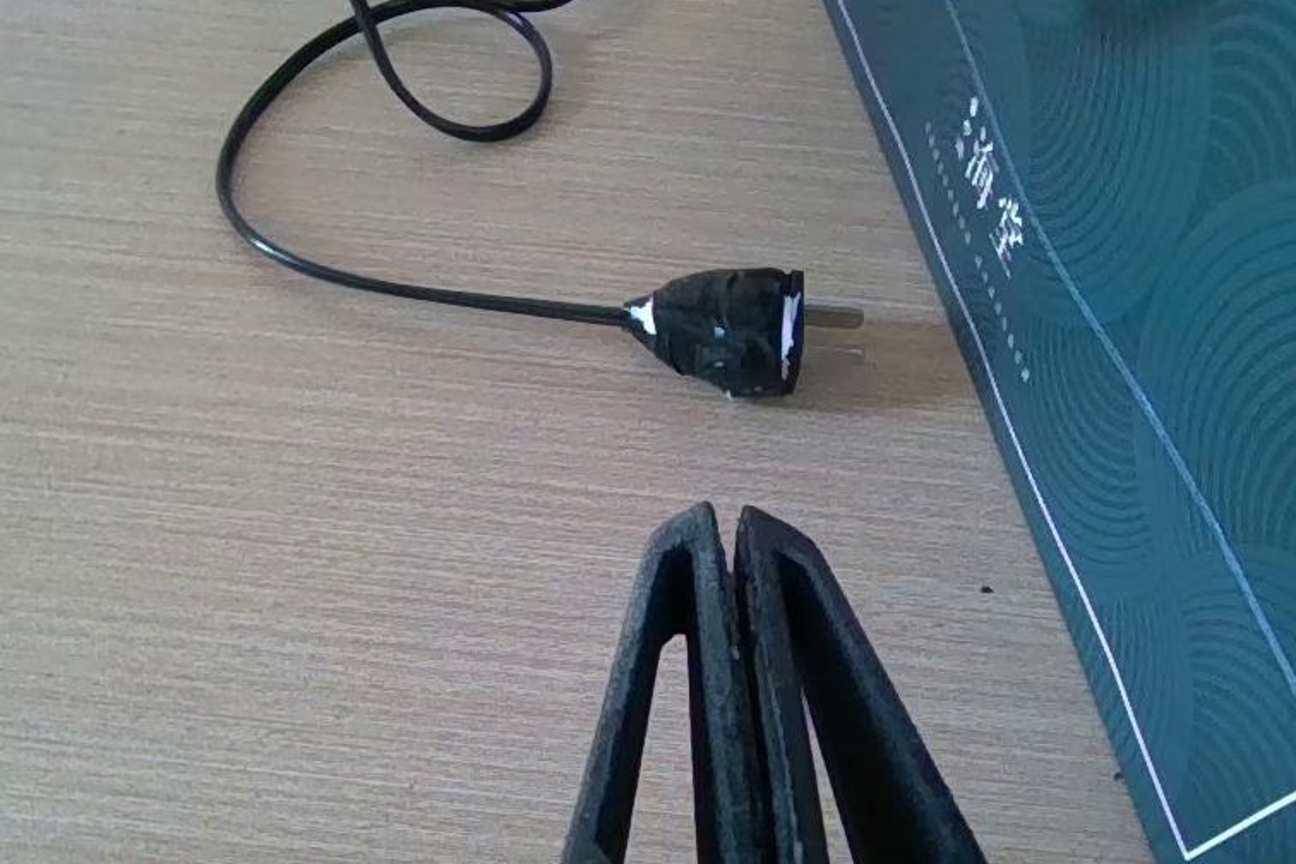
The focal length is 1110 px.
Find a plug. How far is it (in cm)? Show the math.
Location: (726, 318)
Edge pixels: (743, 270), (743, 396)
Apparent size = 396 - 270 = 126 px
Actual size ≈ 2.9 cm
Depth = focal length × actual size / apparent size = 1110 × 2.9 / 126 = 25.5 cm
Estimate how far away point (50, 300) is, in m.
0.286
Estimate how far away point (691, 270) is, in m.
0.293
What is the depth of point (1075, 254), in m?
0.220
